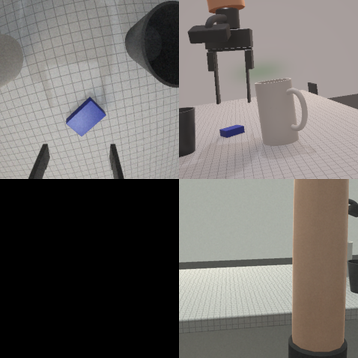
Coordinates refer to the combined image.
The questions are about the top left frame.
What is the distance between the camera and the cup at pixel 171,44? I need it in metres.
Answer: Close to 0.178 m.
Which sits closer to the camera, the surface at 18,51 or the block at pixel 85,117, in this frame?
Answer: The surface at 18,51, by the look of it.
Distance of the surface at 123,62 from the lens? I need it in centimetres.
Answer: It's about 20.4 cm away.
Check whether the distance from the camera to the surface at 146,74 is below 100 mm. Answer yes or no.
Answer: no
